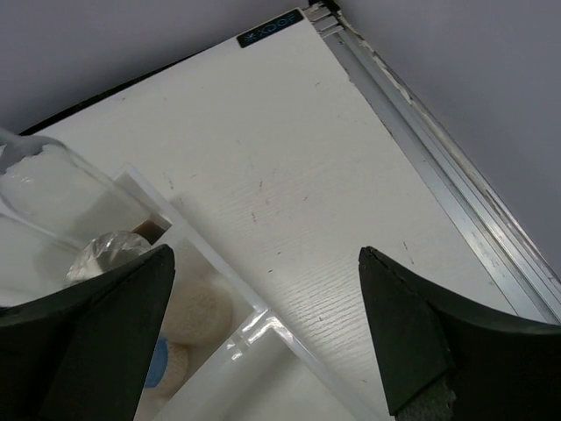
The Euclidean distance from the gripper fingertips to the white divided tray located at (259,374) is 0.215 metres.
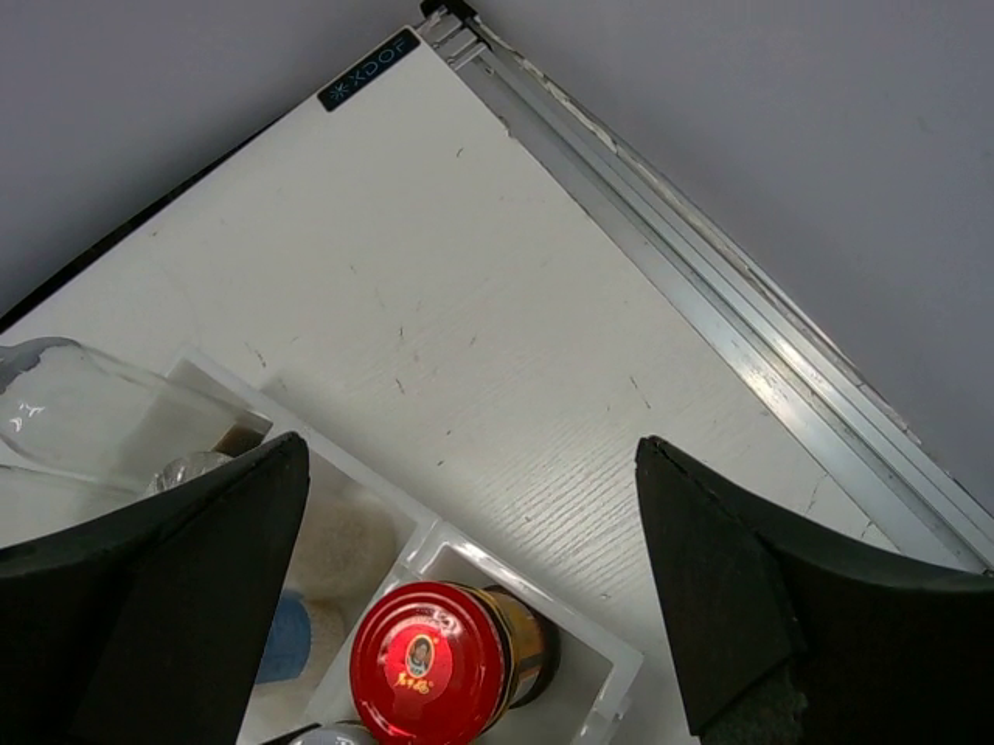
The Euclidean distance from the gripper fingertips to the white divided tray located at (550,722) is 0.265 metres.
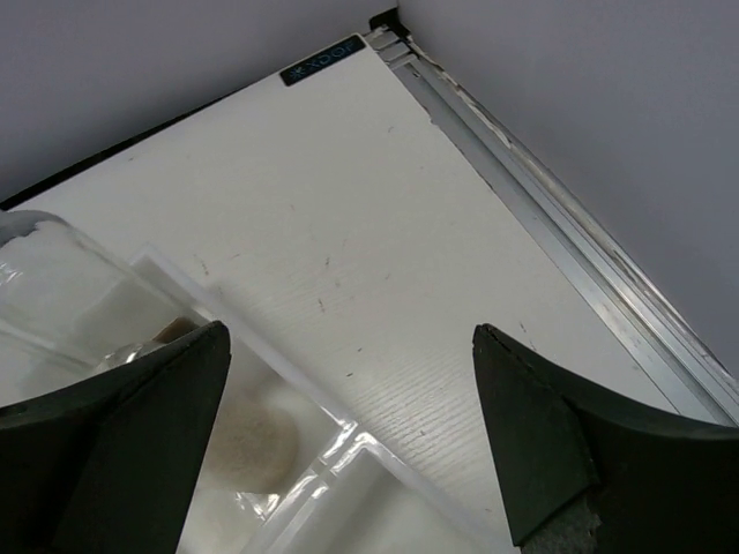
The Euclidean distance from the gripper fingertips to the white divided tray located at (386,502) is 0.216 metres.
